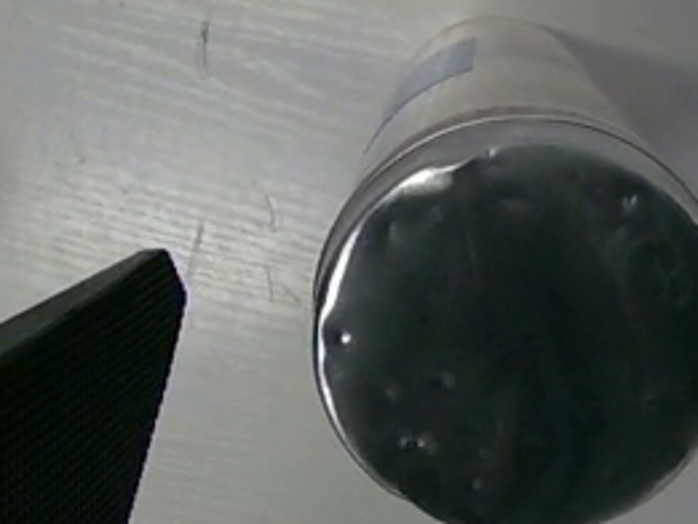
Give the depth of the spot at (560, 399) relative to the camera.
Maybe 13.5 cm.
depth from camera for the spot at (38, 241)
Roughly 30.0 cm.
Give me the depth of the spot at (472, 78).
The spot at (472, 78) sits about 17.9 cm away.
What distance is the spot at (501, 327) from the camera at?
Somewhere near 13.3 cm.
Determine the distance from the spot at (340, 453) to the spot at (560, 399).
Looks like 18.1 cm.
Okay, the spot at (340, 453) versus the spot at (322, 348): which one's closer to the camera?
The spot at (322, 348) is nearer the lens.
I want to know how far the spot at (86, 346) is from the camera.
Close to 12.7 cm.
Taking depth into account, what's the distance between the spot at (86, 346) and the spot at (322, 348)?
Looks like 3.0 cm.
